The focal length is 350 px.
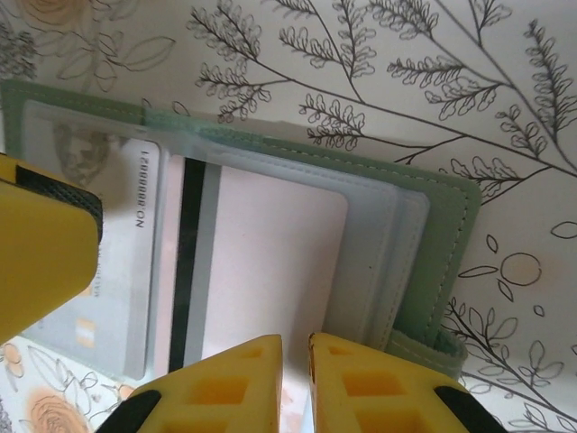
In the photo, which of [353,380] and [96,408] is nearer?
[353,380]

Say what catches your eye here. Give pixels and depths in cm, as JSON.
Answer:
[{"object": "whitish card", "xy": [270, 262], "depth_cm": 9.6}]

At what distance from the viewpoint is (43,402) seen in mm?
164

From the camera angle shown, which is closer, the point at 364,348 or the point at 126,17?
the point at 364,348

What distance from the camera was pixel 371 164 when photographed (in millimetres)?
95

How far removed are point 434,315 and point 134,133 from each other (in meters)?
0.10

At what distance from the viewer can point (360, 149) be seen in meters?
0.10

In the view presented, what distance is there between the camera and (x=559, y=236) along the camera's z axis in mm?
85

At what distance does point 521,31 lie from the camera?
0.260 feet

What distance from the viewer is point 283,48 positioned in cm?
9.7

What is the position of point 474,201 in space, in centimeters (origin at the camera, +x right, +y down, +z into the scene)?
(4.7, -0.4, 8.9)

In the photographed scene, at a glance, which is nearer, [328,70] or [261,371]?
[261,371]

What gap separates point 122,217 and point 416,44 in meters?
0.10

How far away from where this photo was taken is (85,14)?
11.6 centimetres

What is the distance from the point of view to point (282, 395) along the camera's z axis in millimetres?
100

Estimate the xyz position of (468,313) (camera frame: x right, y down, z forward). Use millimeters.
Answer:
(48, 26, 95)

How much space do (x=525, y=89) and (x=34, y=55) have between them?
0.16 m

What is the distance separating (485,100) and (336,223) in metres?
0.05
